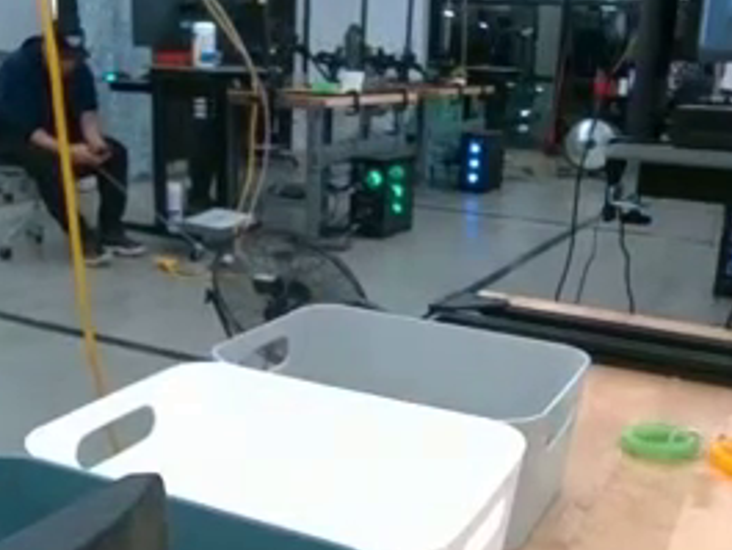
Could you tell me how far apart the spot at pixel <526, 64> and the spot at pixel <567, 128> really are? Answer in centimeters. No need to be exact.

45 cm

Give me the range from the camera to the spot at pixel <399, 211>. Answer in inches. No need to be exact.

215 in

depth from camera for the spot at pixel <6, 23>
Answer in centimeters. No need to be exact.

575 cm

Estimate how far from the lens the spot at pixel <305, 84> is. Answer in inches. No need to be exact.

198 in

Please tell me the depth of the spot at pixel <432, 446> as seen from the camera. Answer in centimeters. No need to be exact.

43 cm

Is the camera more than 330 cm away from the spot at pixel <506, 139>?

Yes

